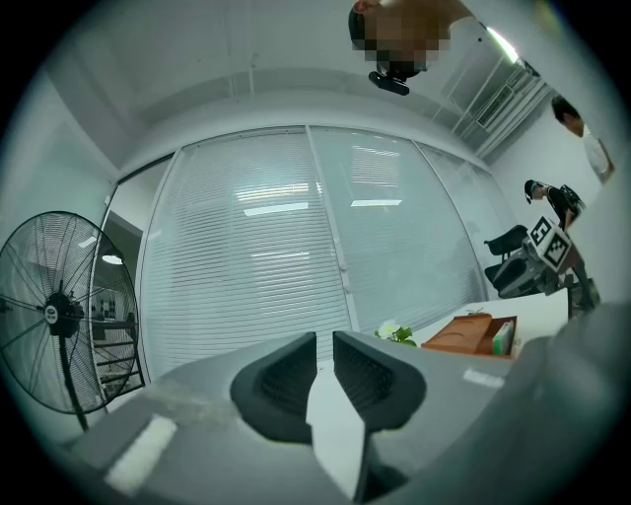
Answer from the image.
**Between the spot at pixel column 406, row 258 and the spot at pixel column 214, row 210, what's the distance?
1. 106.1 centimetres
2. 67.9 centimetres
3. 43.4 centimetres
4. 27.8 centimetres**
1. 106.1 centimetres

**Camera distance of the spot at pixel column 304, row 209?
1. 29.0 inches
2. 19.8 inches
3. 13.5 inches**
1. 29.0 inches

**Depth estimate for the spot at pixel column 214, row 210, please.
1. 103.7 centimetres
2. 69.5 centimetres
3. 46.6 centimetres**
2. 69.5 centimetres

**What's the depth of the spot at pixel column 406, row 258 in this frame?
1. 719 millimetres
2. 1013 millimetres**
1. 719 millimetres

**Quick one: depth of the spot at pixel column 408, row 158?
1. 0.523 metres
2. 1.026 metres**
2. 1.026 metres

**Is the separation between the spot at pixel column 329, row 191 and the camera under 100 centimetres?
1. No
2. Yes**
2. Yes

